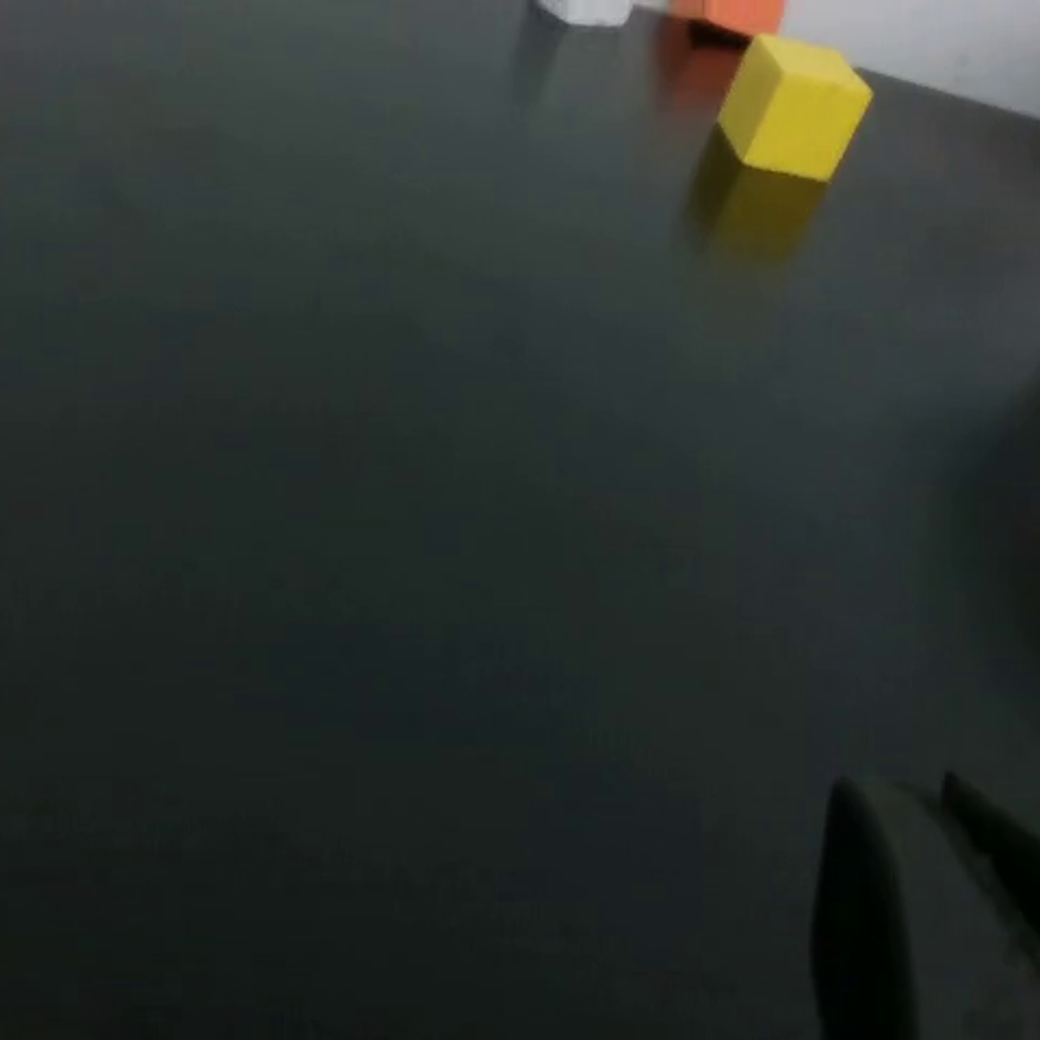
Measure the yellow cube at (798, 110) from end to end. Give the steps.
True size ≈ 4.9 cm
Edges: (732, 81), (853, 135)
Apparent size = √((853 − 732)² + (135 − 81)²) = 133 px
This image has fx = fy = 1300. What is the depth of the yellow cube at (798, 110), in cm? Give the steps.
Distance from the camera = focal length × true size / apparent size = 1300 × 4.9 / 133 = 47.9 cm
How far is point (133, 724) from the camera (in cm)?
22.4
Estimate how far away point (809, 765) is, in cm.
25.3
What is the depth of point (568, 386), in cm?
33.8
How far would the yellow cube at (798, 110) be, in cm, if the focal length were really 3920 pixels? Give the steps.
Distance from the camera = focal length × true size / apparent size = 3920 × 4.9 / 133 = 144.4 cm
